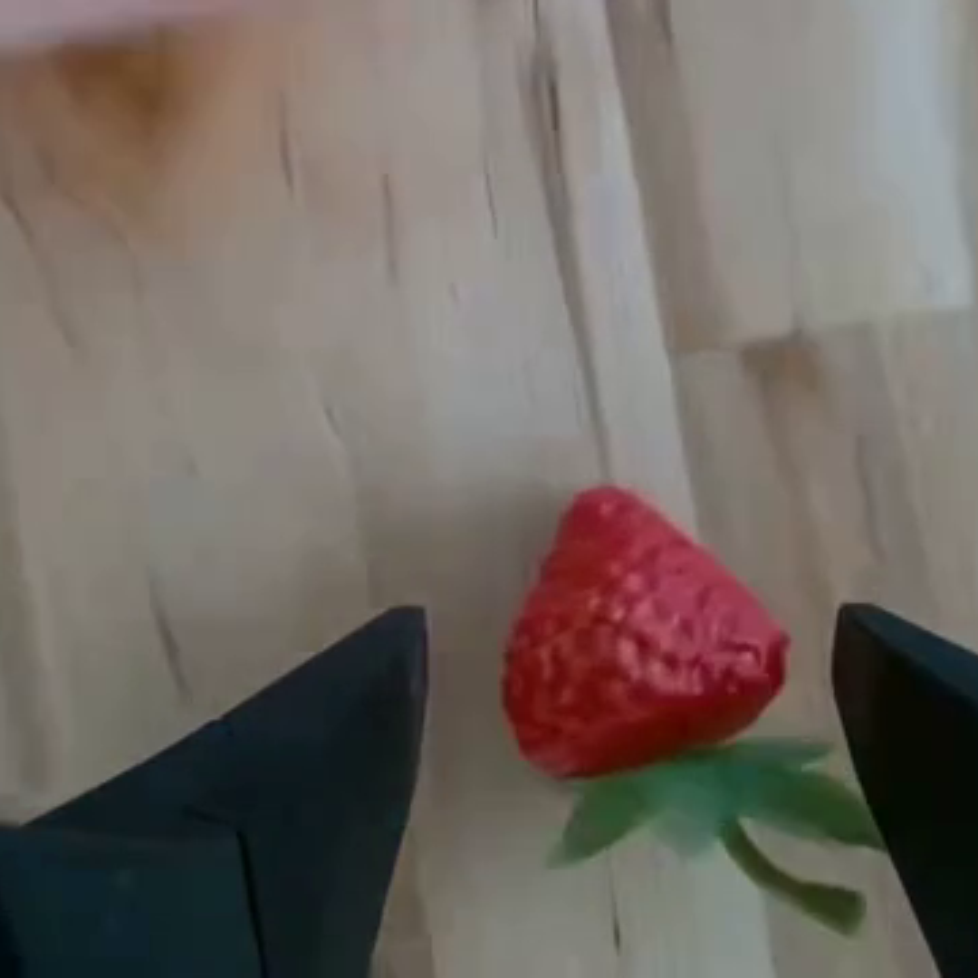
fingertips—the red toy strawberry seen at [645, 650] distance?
1.4 cm
